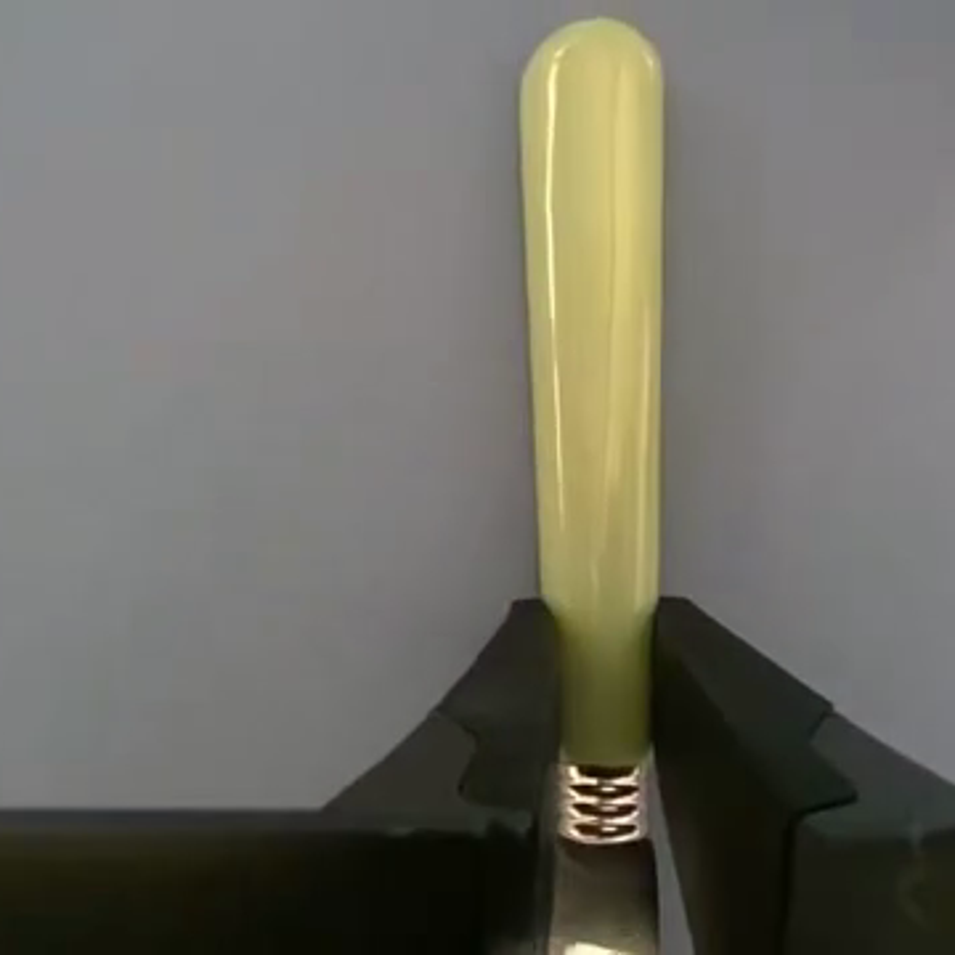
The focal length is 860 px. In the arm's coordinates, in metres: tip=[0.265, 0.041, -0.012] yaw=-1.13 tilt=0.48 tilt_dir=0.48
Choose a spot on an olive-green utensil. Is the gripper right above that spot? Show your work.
Olive-green utensil: at (592, 317)
Going straight down, the gripper lands at: (599, 635)
Offset right in the image ≈ -0.001 m
Offset up in the image ≈ 0.037 m
Image right, in the arm's axes = (cos(yaw), sin(yaw)) = (cos(-1.13), sin(-1.13)) = (0.427, -0.904)
Image up, in the arm's axes = (-sin(yaw), cos(yaw)) = (0.904, 0.427)
Move = offset right × image right + offset up × image up = -0.001 × (0.427, -0.904) + 0.037 × (0.904, 0.427) = (0.033, 0.017) m
New position = tip + move = (0.265, 0.041) + (0.033, 0.017) = (0.298, 0.058) m
Distance to move = √(0.033² + 0.017²) = 0.037 m
Lined up (within 0.02 m)? 0.037 ≥ 0.02, so no
